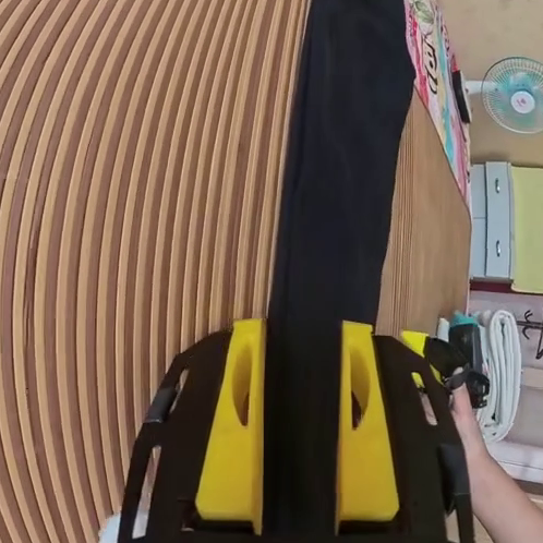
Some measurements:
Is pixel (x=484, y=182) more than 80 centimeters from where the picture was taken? yes
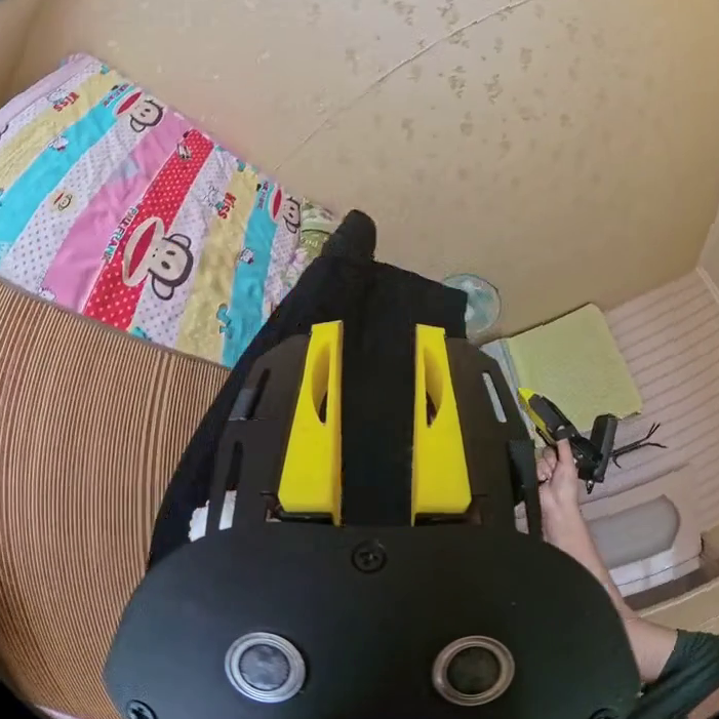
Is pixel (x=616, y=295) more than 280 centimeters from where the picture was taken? no
